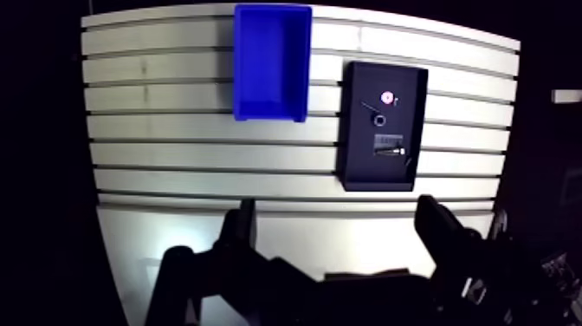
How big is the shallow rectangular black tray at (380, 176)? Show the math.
Actual span ~ 20.8 cm
Opposite edges: (376, 191), (386, 64)
Span in the image = sqrt((386 - 376)**2 + (191 - 64)**2) = 127 px
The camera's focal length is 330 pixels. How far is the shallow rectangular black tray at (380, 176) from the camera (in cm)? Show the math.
Depth = focal length * actual span / span in the image = 330 * 20.8 / 127 = 54.0 cm
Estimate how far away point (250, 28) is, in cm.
47.5
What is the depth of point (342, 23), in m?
0.48
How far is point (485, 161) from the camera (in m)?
0.55
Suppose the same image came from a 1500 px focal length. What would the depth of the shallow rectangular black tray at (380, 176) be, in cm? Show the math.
Depth = focal length * actual span / span in the image = 1500 * 20.8 / 127 = 245.7 cm
